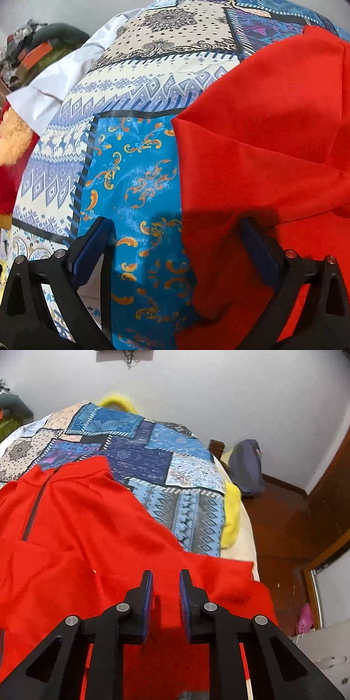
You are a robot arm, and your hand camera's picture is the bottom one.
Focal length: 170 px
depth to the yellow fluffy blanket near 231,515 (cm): 32.5
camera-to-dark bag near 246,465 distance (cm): 118.5
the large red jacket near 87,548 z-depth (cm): 19.6
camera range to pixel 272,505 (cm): 131.8
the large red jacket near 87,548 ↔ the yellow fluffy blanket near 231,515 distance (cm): 26.5
